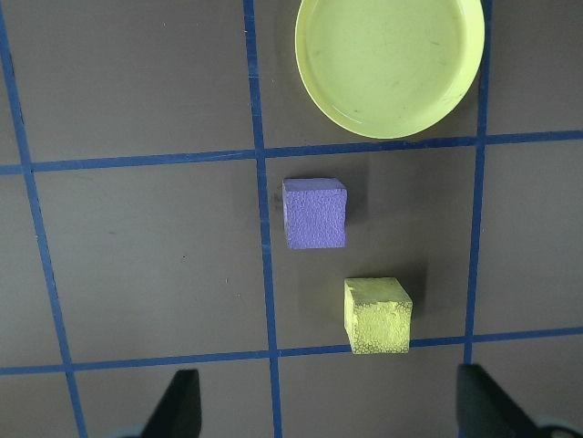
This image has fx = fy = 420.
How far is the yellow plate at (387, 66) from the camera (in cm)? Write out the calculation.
Physical size ≈ 17.6 cm
Opposite edges: (299, 69), (476, 69)
Size in pixels = 476 - 299 = 177 px
Distance from the camera = focal length * physical size / size in pixels = 420 * 17.6 / 177 = 41.8 cm
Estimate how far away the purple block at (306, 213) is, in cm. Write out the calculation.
Physical size ≈ 5.7 cm
Opposite edges: (284, 214), (344, 212)
Size in pixels = sqrt((344 - 284)^2 + (214 - 212)^2) = 60 px
Distance from the camera = focal length * physical size / size in pixels = 420 * 5.7 / 60 = 39.9 cm
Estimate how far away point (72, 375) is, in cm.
50.5
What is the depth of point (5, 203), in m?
0.45
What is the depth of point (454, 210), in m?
0.47
